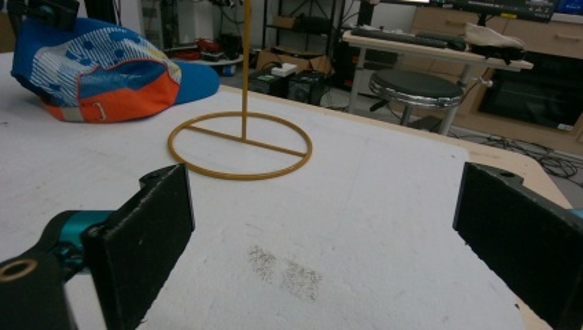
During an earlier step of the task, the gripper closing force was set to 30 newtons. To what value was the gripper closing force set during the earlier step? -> The gripper closing force was set to 30 newtons.
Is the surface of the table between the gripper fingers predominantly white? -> Yes, it is.
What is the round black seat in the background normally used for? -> It is normally used for a person to sit on.
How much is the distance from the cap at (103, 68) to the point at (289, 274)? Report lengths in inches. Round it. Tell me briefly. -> It's about 13 inches.
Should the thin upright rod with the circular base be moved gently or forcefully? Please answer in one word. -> Gently
